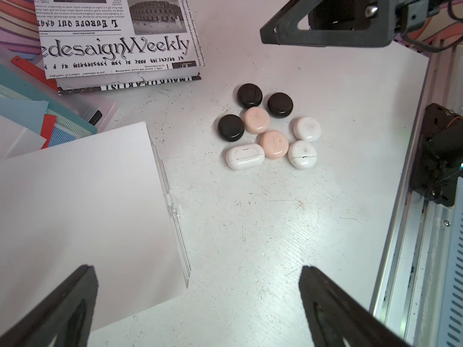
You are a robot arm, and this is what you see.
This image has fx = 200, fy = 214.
* **TCP vertical move in camera frame for the newspaper at column 109, row 30:** up
* **the newspaper at column 109, row 30 depth value:** 33 cm
* **the newspaper at column 109, row 30 lateral side vs the fingertips:** left
